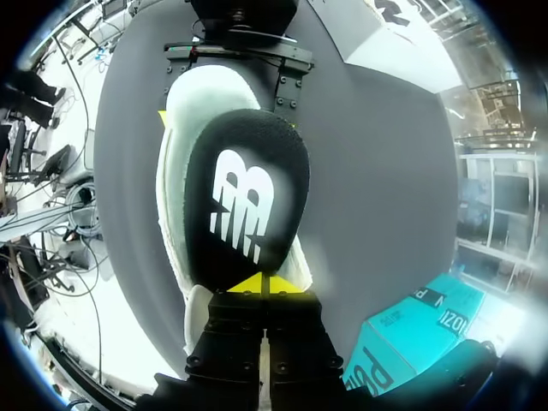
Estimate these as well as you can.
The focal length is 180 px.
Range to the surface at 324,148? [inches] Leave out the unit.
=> 7.7
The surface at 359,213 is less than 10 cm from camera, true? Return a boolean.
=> False
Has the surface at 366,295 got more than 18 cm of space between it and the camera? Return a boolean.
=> True
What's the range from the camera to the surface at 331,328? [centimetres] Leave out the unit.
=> 23.0
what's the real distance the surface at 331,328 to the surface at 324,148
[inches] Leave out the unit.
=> 10.5
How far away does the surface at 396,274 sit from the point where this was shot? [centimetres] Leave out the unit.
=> 23.7
